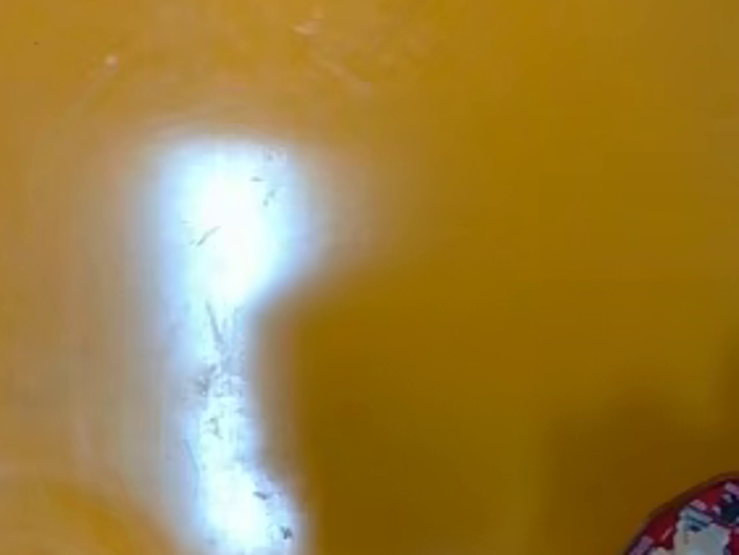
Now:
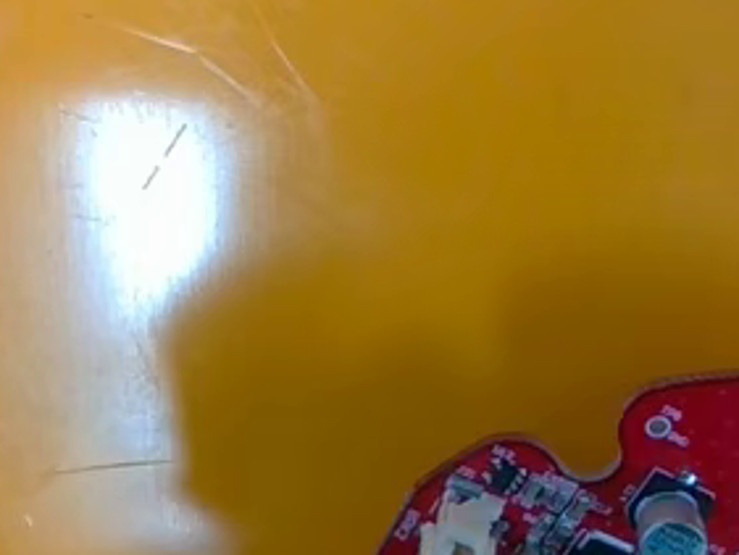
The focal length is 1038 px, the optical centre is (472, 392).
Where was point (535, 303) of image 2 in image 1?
out of view
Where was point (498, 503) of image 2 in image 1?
[724, 533]
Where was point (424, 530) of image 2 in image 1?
[657, 554]
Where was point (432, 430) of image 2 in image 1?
[653, 468]
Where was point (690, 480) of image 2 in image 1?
out of view
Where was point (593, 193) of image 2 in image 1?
out of view
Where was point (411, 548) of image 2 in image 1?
out of view
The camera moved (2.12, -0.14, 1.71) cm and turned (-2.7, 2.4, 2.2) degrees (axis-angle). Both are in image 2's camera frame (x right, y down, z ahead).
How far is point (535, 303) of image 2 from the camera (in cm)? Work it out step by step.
Match in image 1: out of view, so can't triangulate
Estimated depth ≈ 10.6 cm
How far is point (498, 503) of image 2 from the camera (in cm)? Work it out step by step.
Match in image 1: (724, 533)
Lens distortion: small
Corrected for the turn = (724, 533) rotated by (2.7, -2.4, -2.2) degrees = (681, 474)
Parallax in x = 681 - 498 = 183 px
Pixels from centre = 681 - 472 = 209 px
Depth = (focal length * move right - pixels from centre * move ahead) / parallax = (1038 * 2.12 - 209 * 1.71) / 183 = (2200.56 - 357.39) / 183 = 1843.17 / 183 = 10.1 cm
